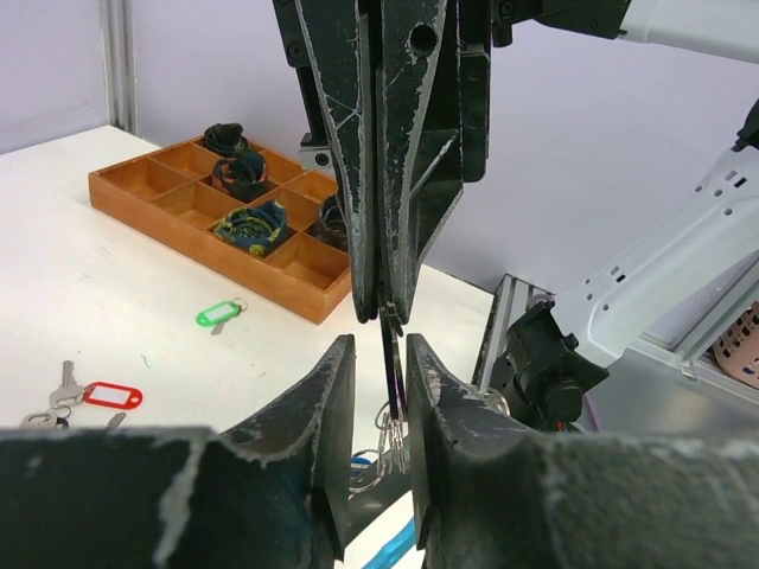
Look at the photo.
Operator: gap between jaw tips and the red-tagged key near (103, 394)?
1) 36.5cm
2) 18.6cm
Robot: 1) 36.5cm
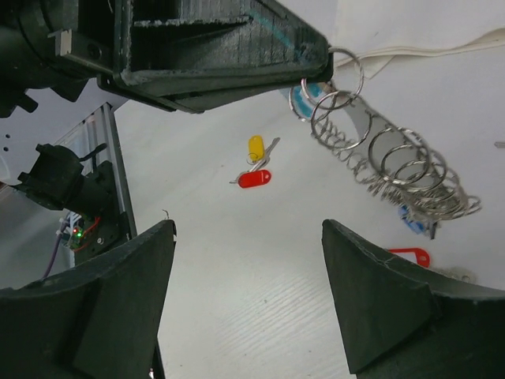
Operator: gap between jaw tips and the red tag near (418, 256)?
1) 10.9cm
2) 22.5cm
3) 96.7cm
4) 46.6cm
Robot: 2) 22.5cm
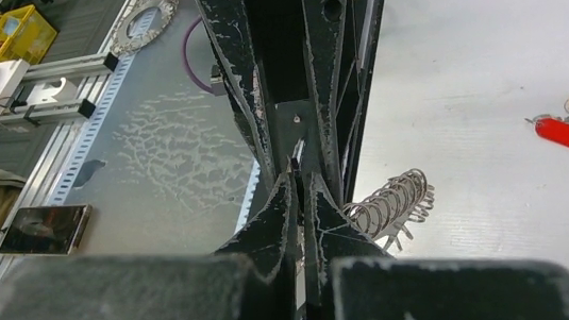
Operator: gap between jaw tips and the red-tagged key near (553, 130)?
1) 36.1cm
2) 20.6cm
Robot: 1) 36.1cm
